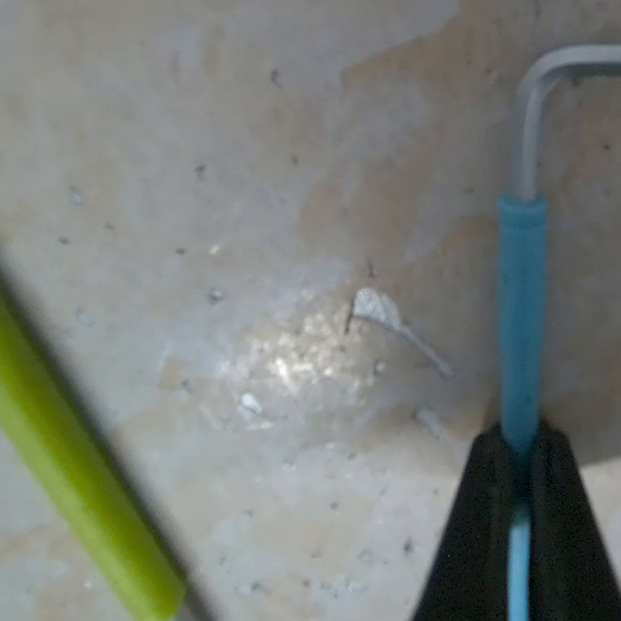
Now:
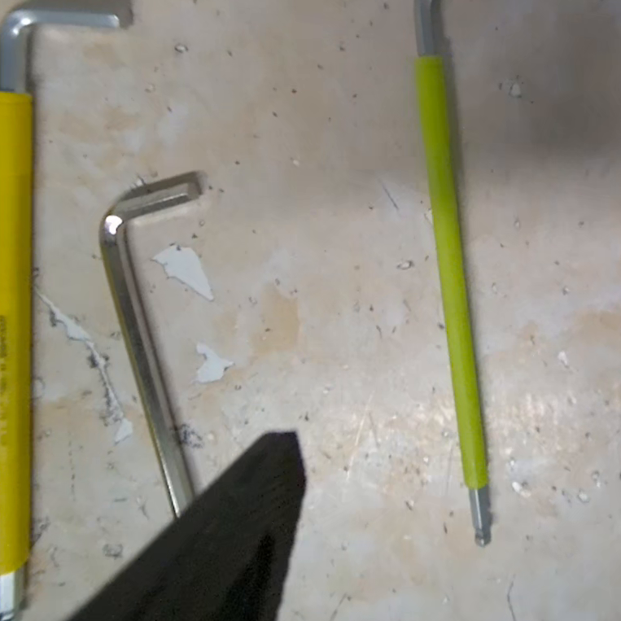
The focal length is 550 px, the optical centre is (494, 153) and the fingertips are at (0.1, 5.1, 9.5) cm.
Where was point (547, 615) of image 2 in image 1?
out of view
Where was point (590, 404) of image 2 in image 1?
[323, 464]
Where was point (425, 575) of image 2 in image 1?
out of view
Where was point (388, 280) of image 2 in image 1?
out of view
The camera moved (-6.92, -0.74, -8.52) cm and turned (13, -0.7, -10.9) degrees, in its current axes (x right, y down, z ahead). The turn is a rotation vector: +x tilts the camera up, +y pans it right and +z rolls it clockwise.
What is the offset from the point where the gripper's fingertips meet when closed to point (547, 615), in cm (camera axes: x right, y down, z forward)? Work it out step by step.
Match in image 1: out of view, so can't triangulate
Depth ≈ 17.3 cm
Right of the camera ≈ 1.6 cm
Down from the camera ≈ 13.6 cm
From the fingertips = (right, down, depth) - fingertips = (1.6, 13.6, 17.3) - (0.1, 5.1, 9.5) = (1.5, 8.5, 7.8) cm
Between the fingers? no
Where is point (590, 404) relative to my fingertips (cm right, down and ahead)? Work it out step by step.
Match in image 1: (323, 464)
Lens distortion: small
Without the rotation = (323, 464) rotated by (-13, 0.7, 10.9) degrees = (224, 606)
Shift in x = 224 - 590 = -366 px
Pixels from centre = 224 - 494 = -270 px
Depth = (focal length × move right - pixels from centre × move ahead) / shift = (550 × (-6.92) - (-270) × (-8.52)) / (-366) = (-3806 - 2300.4) / (-366) = -6106.4 / (-366) = 16.7 cm
Right of the camera ≈ 2.9 cm
Down from the camera ≈ 7.1 cm
From the fingertips = (right, down, depth) - fingertips = (2.9, 7.1, 16.7) - (0.1, 5.1, 9.5) = (2.8, 2.0, 7.2) cm
Between the fingers? no
